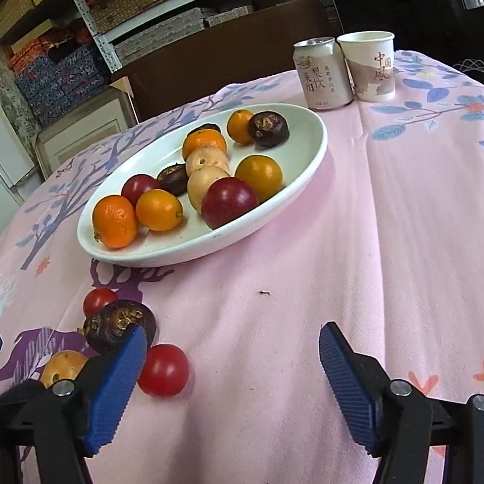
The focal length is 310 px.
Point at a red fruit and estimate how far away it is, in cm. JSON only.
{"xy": [230, 198], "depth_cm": 19.9}
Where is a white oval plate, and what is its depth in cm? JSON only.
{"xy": [299, 156], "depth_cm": 26.7}
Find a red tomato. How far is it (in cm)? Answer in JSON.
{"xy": [164, 374], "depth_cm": 14.5}
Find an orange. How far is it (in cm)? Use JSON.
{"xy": [115, 225], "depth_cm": 24.1}
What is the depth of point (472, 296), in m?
0.122
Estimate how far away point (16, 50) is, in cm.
104.0
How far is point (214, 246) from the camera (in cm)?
20.0
